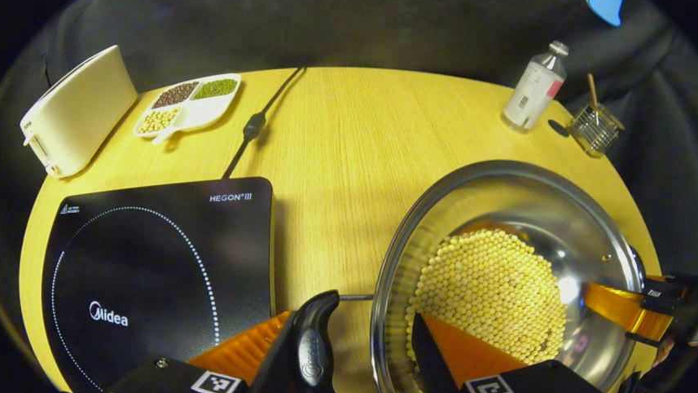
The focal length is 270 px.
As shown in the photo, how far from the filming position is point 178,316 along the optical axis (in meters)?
0.125

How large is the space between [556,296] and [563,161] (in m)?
0.283

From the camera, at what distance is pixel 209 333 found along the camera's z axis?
0.122m

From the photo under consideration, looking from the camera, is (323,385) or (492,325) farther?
(492,325)

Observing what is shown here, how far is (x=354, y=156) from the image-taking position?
27.8 centimetres

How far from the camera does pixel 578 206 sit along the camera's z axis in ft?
0.510

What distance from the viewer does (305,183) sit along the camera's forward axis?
252 mm

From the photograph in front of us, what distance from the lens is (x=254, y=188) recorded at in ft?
0.626

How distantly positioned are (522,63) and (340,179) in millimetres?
488

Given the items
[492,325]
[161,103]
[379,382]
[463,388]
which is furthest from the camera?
[161,103]

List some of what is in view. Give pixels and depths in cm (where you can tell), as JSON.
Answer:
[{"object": "black induction cooktop", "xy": [155, 271], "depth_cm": 14.1}, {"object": "steel pot", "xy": [596, 237]}, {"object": "cream toaster", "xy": [78, 112]}]

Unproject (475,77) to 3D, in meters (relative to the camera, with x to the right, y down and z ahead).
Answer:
(0.254, -0.284, 0.438)

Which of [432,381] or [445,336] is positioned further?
[445,336]

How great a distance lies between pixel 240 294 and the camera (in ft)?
0.462

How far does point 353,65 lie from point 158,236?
42.6 centimetres

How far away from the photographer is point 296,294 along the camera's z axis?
0.186 m

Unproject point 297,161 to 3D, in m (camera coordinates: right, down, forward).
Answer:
(-0.054, -0.043, 0.270)

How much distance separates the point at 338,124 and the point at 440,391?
1.012 ft
